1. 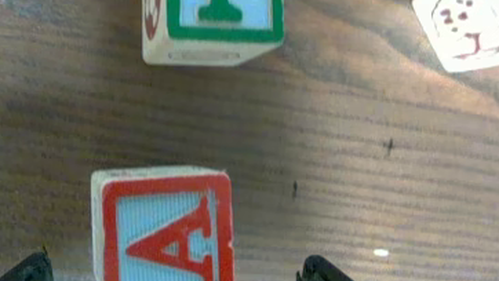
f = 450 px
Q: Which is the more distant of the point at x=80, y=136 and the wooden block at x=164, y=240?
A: The point at x=80, y=136 lies farther out.
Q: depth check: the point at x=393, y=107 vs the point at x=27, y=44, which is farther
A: The point at x=393, y=107 lies farther out.
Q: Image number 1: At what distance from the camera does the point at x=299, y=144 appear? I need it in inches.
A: About 6 in from the camera.
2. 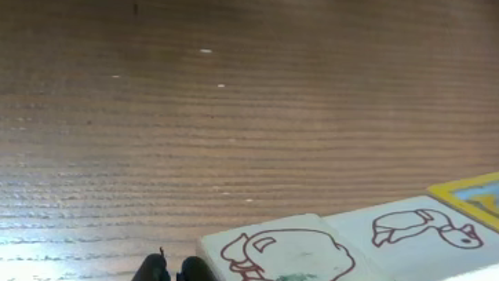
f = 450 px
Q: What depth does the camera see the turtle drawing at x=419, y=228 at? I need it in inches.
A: Depth: 4 in.
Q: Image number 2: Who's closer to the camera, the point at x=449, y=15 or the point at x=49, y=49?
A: The point at x=49, y=49 is closer.
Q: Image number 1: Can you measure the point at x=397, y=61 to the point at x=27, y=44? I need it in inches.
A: roughly 5 in
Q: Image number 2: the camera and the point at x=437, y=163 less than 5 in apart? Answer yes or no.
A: no
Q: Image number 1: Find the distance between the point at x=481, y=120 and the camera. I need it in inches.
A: Estimated at 7 in.
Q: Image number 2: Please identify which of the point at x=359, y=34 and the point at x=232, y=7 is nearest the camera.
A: Looks like the point at x=232, y=7.
